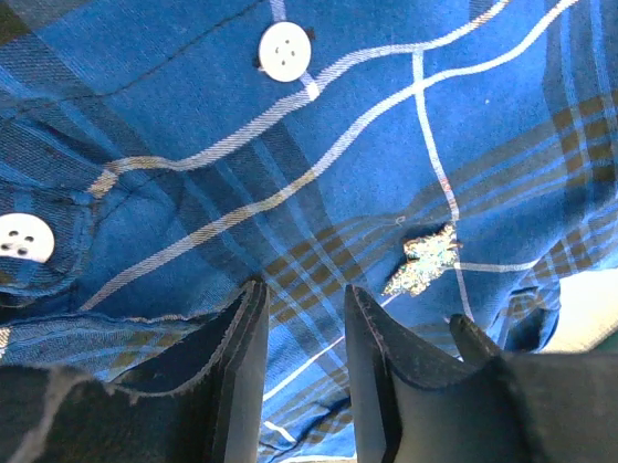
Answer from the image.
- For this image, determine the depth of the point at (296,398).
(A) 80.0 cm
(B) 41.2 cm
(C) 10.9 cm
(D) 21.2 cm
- (D) 21.2 cm
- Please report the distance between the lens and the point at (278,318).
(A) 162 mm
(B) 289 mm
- (A) 162 mm
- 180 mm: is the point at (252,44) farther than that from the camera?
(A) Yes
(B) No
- (B) No
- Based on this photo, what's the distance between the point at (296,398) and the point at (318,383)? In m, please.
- 0.013 m
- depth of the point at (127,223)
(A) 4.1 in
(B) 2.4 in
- (A) 4.1 in
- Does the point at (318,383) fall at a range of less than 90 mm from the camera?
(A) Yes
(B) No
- (B) No
